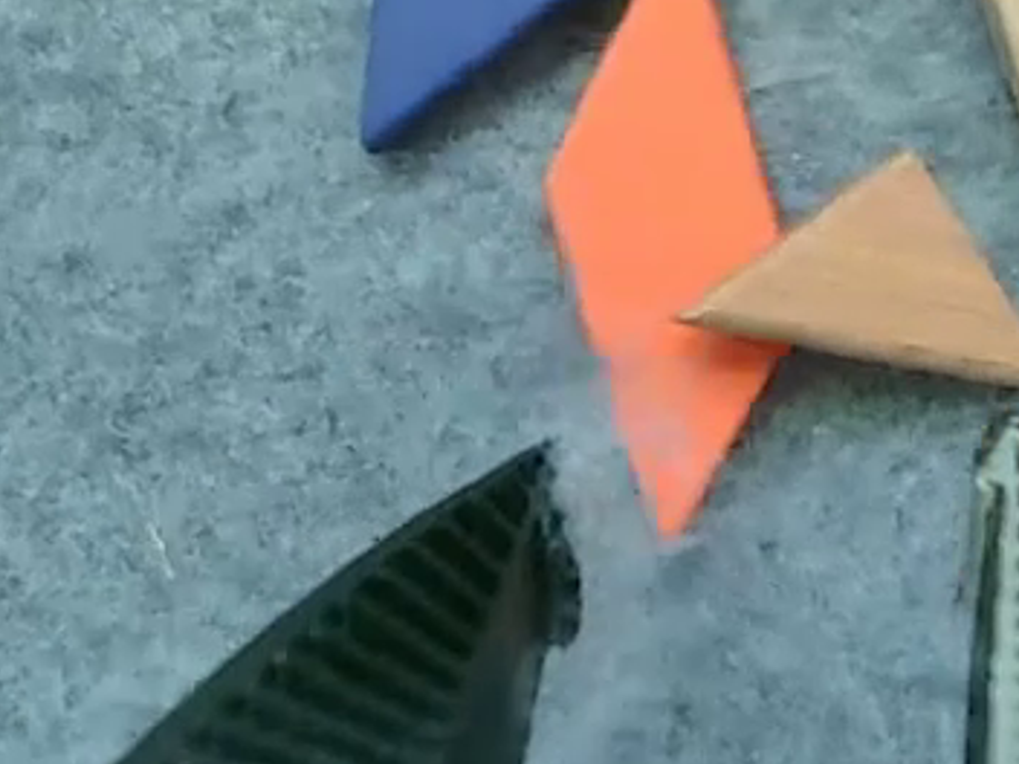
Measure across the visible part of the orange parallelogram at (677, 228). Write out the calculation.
True size ~ 2.5 cm
Endpoints: (564, 262), (773, 201)
Apparent size = sqrt((773 - 564)**2 + (262 - 201)**2) = 218 px
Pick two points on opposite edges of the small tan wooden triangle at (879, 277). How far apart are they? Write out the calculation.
True size ~ 2.4 cm
Endpoints: (864, 361), (903, 153)
Apparent size = sqrt((903 - 864)**2 + (361 - 153)**2) = 212 px
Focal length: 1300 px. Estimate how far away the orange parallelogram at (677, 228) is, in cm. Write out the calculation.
Distance = focal length * true size / apparent size = 1300 * 2.5 / 218 = 14.9 cm
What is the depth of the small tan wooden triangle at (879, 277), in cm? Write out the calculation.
Distance = focal length * true size / apparent size = 1300 * 2.4 / 212 = 14.7 cm
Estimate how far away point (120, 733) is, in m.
0.177
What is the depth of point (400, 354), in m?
0.165
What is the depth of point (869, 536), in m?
0.161
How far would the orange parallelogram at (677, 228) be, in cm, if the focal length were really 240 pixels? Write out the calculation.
Distance = focal length * true size / apparent size = 240 * 2.5 / 218 = 2.8 cm
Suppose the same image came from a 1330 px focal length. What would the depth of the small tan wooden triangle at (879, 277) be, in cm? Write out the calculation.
Distance = focal length * true size / apparent size = 1330 * 2.4 / 212 = 15.1 cm
